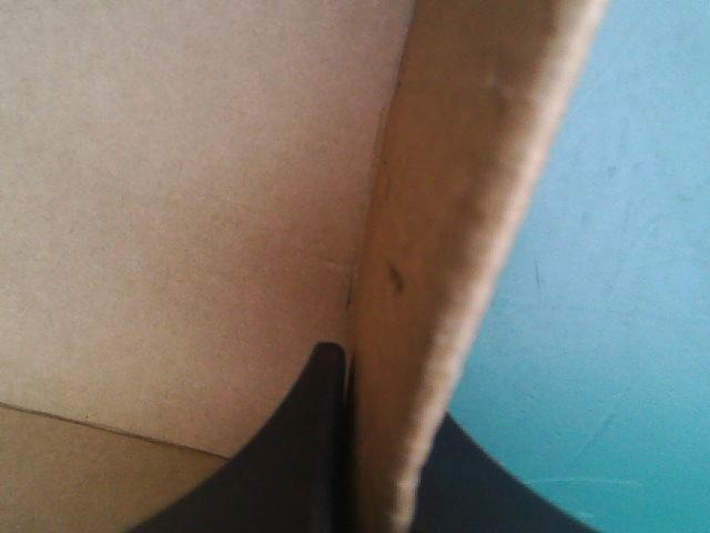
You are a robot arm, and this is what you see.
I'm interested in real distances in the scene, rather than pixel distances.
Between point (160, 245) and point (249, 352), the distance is 4.2 cm.
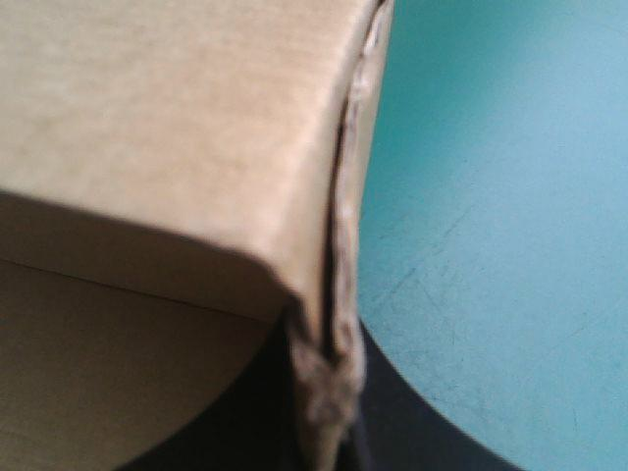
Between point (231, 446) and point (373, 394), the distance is 2.6 cm.
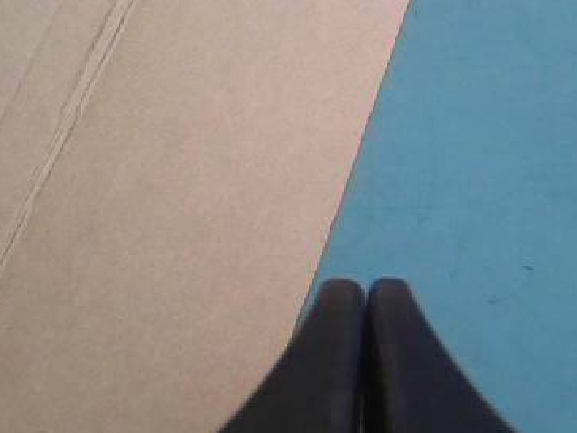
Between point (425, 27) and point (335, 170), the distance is 6.9 cm.
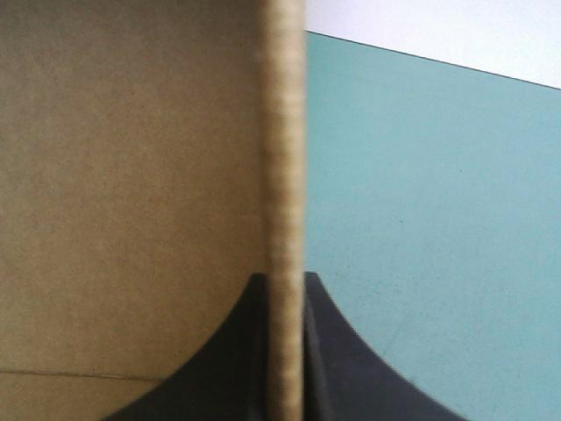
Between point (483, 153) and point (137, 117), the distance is 41.1 cm.
